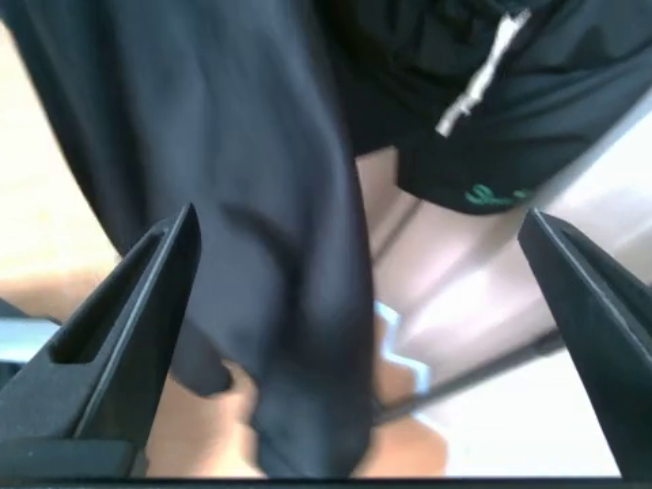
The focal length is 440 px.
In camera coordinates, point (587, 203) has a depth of 25.2 inches.
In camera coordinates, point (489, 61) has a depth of 20.2 inches.
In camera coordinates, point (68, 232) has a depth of 46.0 inches.
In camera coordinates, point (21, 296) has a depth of 42.0 inches.
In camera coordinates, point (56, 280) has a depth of 43.5 inches.
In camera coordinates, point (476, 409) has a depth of 44.2 inches.
